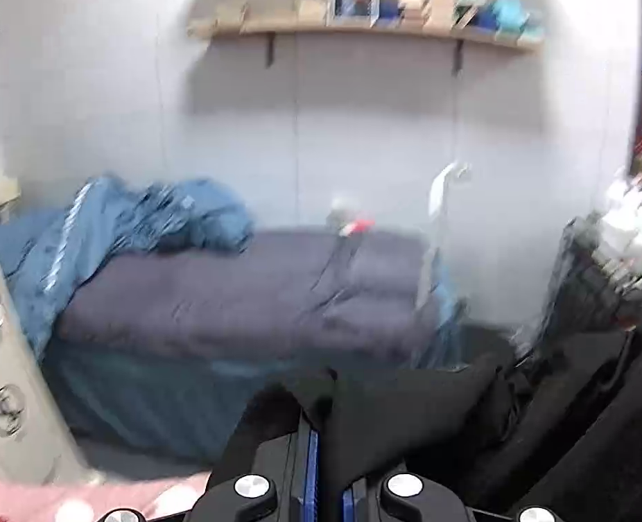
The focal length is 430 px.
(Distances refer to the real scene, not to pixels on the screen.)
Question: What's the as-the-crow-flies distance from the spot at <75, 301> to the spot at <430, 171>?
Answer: 1.32 metres

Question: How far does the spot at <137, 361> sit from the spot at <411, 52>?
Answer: 1.36 metres

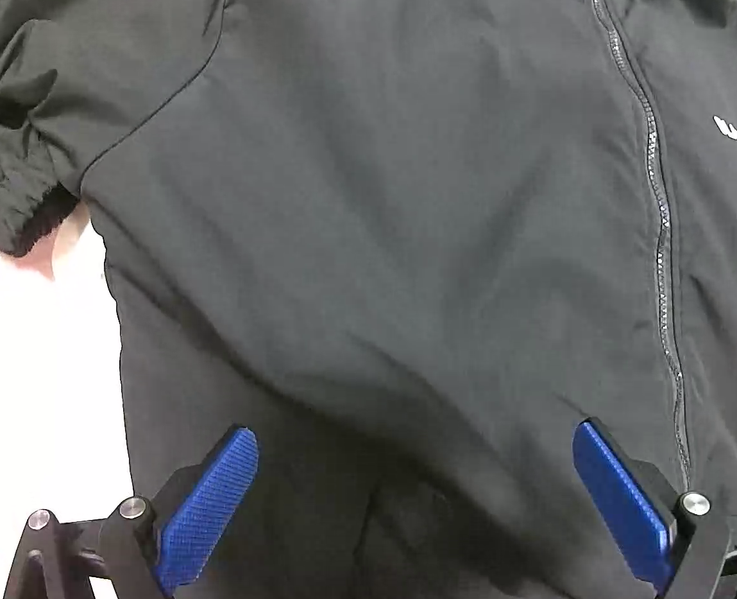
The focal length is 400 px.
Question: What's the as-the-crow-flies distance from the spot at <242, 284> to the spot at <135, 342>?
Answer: 0.07 metres

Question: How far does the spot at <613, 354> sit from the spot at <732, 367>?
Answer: 0.12 metres

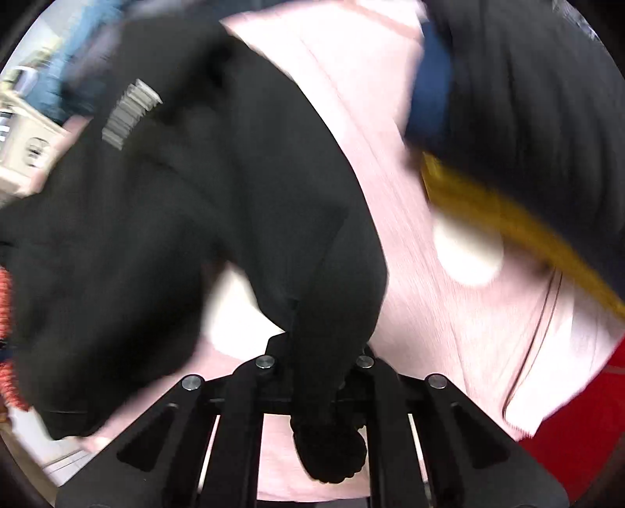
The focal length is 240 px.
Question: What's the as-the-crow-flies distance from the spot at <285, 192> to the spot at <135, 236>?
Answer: 0.13 metres

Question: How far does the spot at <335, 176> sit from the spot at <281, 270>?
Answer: 0.08 metres

